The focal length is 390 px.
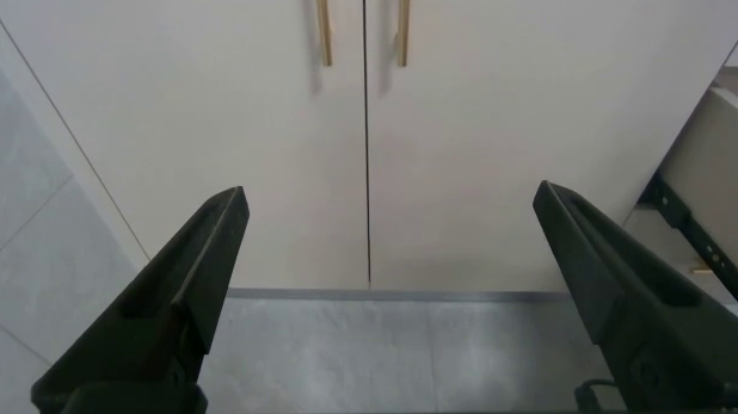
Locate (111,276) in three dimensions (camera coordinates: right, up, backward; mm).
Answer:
(-421, -113, -625)

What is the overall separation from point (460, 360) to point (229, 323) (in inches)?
18.72

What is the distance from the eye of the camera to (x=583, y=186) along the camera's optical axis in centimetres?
54.5

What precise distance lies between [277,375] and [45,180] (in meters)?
0.49

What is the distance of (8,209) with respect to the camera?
445 mm

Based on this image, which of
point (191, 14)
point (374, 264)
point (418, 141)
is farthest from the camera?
point (374, 264)

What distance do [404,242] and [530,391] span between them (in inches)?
14.76

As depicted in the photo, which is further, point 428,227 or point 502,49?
point 428,227

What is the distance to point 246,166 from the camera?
52.5 cm

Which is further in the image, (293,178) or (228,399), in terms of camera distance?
(228,399)

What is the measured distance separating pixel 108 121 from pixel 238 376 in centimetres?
50.6

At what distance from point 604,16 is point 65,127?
62.9 centimetres

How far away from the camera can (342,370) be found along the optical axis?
741mm

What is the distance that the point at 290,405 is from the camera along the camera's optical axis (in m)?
0.70

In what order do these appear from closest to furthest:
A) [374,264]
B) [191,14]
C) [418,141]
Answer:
[191,14], [418,141], [374,264]

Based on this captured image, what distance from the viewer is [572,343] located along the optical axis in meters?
0.77

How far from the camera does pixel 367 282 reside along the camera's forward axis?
718mm

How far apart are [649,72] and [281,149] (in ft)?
1.42

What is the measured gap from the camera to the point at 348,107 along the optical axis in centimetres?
46.2

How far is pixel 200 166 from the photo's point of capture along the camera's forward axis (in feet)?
1.72

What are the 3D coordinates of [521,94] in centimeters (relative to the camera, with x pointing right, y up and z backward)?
(17.4, 12.9, -44.9)

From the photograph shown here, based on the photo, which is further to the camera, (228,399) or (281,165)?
(228,399)

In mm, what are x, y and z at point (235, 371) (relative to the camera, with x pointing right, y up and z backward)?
(-256, -316, -738)
